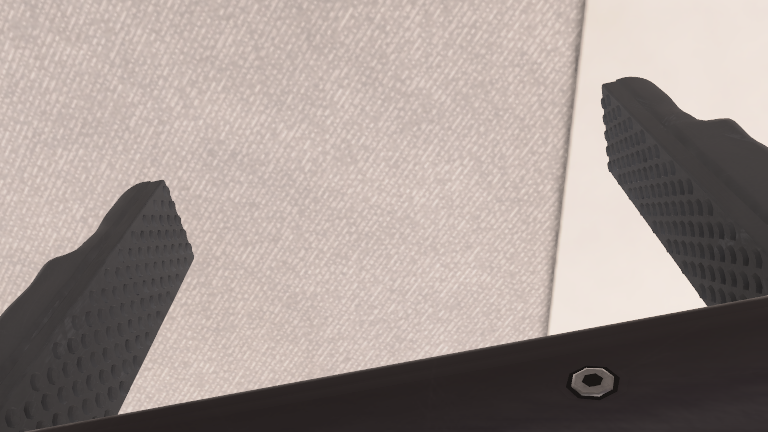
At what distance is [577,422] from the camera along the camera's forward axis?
2.49 inches

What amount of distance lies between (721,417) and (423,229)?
0.366 metres

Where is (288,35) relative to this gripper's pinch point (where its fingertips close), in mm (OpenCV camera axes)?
(-50, -84, 193)

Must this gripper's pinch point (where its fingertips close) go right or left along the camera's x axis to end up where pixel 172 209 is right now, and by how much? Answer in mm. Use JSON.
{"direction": "left", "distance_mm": 55}

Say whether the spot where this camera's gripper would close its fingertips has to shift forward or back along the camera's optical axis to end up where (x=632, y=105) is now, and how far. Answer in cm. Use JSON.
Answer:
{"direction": "back", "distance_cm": 2.8}

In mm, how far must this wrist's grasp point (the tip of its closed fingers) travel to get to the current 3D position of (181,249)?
56

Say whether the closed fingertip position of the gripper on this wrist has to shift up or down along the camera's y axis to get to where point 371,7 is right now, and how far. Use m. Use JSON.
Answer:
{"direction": "up", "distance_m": 0.097}

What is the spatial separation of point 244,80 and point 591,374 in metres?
0.345

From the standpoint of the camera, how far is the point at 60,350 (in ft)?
0.407

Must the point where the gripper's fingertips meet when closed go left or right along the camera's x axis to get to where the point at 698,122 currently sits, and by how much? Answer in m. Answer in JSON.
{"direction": "right", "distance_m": 0.060}

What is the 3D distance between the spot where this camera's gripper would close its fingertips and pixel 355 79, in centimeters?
21.3

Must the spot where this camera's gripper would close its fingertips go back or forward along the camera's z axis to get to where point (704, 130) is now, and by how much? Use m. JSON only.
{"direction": "back", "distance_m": 0.050}

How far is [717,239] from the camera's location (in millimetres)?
116

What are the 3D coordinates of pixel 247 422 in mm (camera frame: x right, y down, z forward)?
(-14, 21, 74)

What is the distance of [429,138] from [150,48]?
0.156m

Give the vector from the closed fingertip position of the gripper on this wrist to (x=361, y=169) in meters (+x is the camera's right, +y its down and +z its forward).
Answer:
(-0.013, -0.016, 0.225)

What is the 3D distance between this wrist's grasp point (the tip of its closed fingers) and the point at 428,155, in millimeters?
223

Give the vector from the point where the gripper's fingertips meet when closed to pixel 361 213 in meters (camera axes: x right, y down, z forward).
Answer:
(-0.014, 0.009, 0.236)

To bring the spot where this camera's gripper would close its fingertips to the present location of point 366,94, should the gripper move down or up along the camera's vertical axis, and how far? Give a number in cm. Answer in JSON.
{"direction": "up", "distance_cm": 5.5}

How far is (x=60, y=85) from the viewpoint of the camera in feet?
1.279
